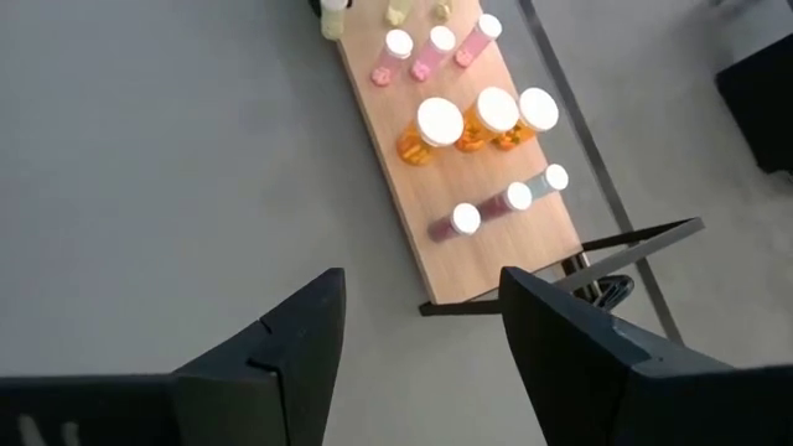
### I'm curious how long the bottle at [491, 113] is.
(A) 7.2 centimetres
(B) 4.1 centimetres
(A) 7.2 centimetres

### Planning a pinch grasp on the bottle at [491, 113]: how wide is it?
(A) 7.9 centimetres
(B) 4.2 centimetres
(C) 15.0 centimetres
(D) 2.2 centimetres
(B) 4.2 centimetres

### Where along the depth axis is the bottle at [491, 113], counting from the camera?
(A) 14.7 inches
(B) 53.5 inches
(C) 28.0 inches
(A) 14.7 inches

